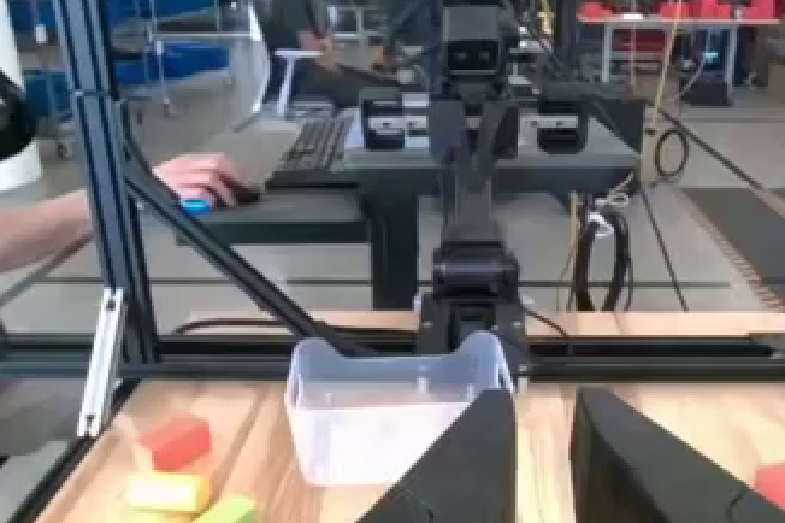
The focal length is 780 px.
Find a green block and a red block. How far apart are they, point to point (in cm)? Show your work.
Green block: at (227, 519), depth ≈ 61.0 cm
Red block: at (179, 442), depth ≈ 68.6 cm
Difference across the image ≈ 8.0 cm
Depth difference = 68.6 − 61.0 = 7.6 cm
Straight-line distance = √(difference across the image² + depth difference²) = √(8.0² + 7.6²) = 11.0 cm
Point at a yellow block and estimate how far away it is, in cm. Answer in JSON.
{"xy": [174, 492], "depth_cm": 63.2}
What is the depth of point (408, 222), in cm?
120.7
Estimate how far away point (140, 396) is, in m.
0.805
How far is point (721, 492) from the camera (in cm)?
7.3
